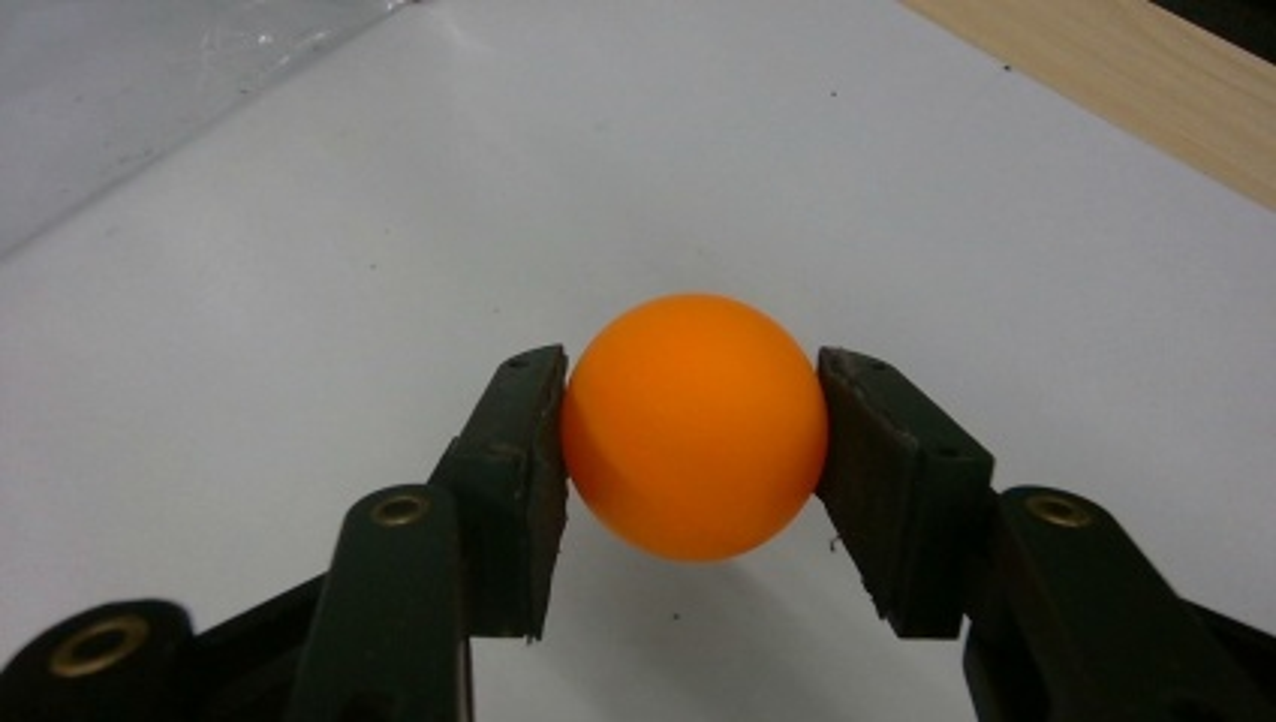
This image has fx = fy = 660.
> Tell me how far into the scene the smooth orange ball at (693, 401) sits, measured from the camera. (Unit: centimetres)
8
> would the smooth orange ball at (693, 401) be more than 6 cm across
nope
